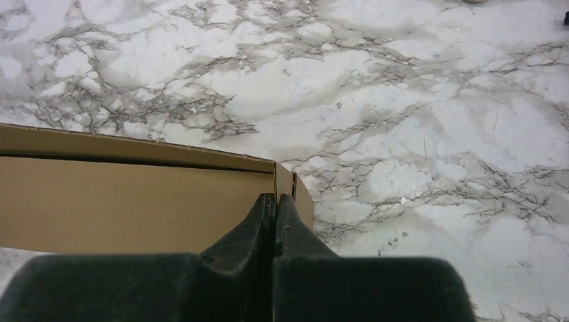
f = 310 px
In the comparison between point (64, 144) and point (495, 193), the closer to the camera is point (64, 144).
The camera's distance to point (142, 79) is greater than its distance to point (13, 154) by 7.8 inches.
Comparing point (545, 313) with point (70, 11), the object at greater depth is point (70, 11).
